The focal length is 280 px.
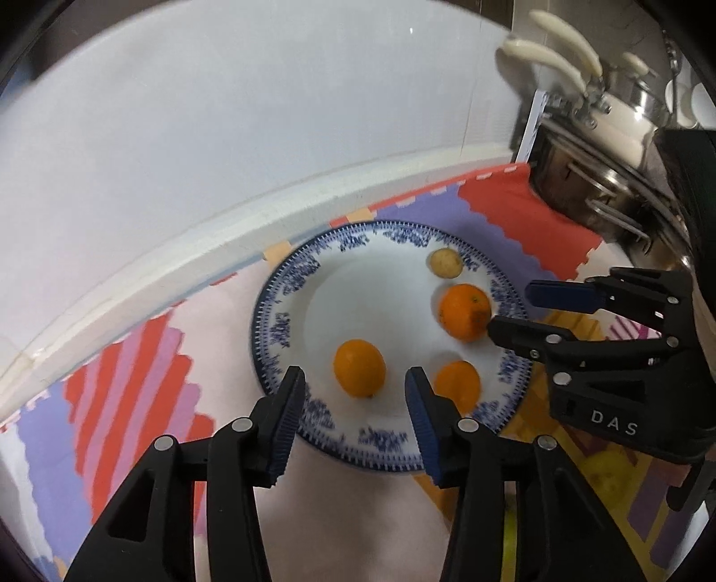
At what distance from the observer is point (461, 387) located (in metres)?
0.154

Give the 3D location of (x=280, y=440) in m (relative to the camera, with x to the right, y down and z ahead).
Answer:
(-0.024, 0.044, 0.079)

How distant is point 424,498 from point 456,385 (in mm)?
76

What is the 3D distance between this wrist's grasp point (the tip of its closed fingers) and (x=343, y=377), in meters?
0.033

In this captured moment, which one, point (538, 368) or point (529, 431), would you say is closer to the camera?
point (529, 431)

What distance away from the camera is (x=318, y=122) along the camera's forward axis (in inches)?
7.55

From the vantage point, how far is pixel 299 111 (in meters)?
0.175

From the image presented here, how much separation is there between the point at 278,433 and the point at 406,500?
113 mm

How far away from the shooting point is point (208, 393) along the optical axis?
6.93 inches

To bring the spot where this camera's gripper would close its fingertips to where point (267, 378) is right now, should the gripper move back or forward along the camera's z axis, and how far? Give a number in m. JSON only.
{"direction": "forward", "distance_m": 0.041}

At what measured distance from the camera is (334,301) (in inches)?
8.68

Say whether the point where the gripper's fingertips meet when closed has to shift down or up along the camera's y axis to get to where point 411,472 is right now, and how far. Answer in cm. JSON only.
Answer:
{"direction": "down", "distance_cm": 6.4}

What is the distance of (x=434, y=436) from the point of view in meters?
0.075

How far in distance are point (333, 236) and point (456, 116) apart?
0.697 feet

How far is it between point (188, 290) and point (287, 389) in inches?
6.83

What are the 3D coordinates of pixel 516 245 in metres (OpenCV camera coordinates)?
(0.184, -0.067, 0.270)

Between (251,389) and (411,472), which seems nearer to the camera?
(411,472)

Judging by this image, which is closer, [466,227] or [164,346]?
[164,346]

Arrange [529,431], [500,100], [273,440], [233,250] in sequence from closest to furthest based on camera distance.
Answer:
1. [273,440]
2. [529,431]
3. [233,250]
4. [500,100]

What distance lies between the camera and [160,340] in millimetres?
196

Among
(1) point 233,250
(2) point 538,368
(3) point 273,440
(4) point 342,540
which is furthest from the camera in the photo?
(1) point 233,250

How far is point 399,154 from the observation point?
263mm

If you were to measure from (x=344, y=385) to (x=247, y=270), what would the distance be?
5.42 inches

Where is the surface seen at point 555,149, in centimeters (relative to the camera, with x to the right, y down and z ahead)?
(28.3, -21.8, 26.4)

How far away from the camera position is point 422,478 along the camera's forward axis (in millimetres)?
145

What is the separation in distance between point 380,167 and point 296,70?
0.452 feet

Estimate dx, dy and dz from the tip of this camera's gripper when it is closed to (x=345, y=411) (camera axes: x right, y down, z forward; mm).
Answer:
(-6, 34, 36)
